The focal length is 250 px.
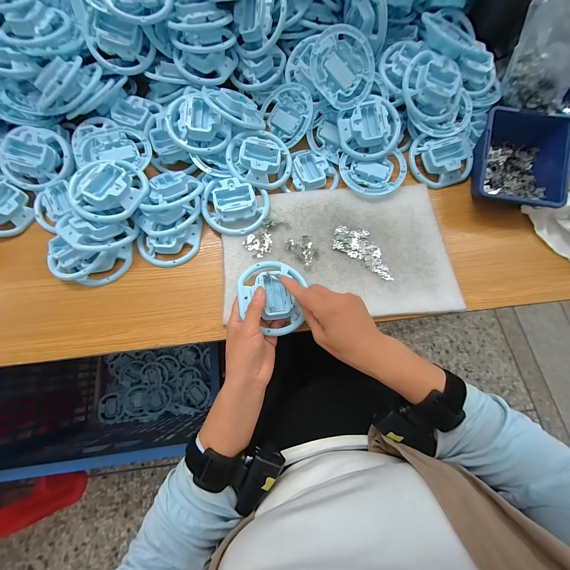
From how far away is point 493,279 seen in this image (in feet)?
1.204

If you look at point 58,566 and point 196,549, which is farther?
point 58,566

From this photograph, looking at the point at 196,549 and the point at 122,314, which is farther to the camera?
the point at 122,314

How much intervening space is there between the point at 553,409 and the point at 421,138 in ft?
3.772

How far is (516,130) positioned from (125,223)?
2.007 ft

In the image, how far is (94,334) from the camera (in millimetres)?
348

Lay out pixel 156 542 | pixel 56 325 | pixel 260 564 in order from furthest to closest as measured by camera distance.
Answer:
pixel 56 325 > pixel 156 542 > pixel 260 564

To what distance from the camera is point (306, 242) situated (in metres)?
0.377

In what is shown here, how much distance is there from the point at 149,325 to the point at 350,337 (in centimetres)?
27.9

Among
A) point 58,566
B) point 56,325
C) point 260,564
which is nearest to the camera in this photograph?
point 260,564

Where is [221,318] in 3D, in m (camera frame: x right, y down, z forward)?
(-0.090, 0.047, 0.350)

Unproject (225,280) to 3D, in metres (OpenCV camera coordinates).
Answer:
(-0.086, -0.007, 0.358)

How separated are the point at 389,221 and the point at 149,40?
1.592 feet

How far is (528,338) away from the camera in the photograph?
38.96 inches

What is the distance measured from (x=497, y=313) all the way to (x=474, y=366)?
0.837 ft

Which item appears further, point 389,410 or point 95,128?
point 95,128

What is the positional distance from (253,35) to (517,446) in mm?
633

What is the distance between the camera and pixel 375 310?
13.63 inches

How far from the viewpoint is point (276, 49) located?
0.424m

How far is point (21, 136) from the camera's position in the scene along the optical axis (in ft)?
1.250

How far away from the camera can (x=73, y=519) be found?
2.804 feet

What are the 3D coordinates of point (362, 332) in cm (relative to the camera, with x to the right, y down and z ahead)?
(8.6, 5.3, 27.4)

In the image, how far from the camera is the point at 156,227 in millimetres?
372
